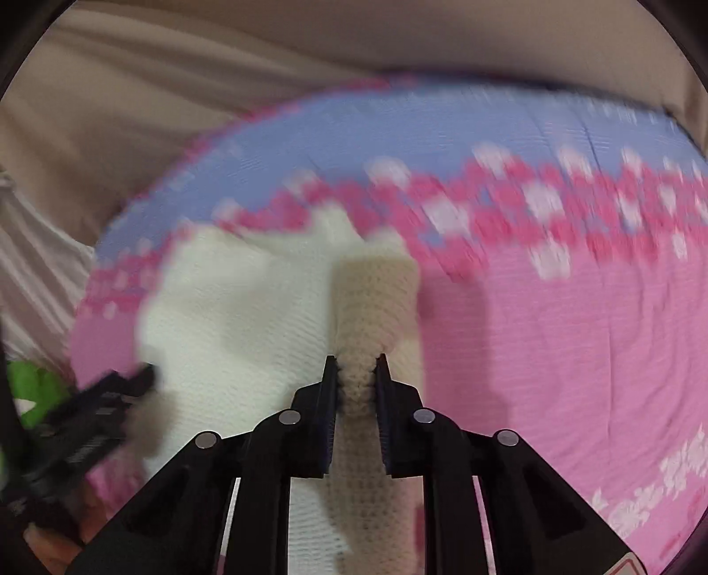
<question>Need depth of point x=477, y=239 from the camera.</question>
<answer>7.9 inches</answer>
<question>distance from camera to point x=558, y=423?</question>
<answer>5.2 inches</answer>
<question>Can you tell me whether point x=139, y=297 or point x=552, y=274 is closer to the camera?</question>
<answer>point x=552, y=274</answer>
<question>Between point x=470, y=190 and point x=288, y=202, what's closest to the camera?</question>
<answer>point x=470, y=190</answer>
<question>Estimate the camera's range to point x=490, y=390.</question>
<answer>6.3 inches</answer>
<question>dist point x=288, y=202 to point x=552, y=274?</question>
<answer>10.5 inches</answer>
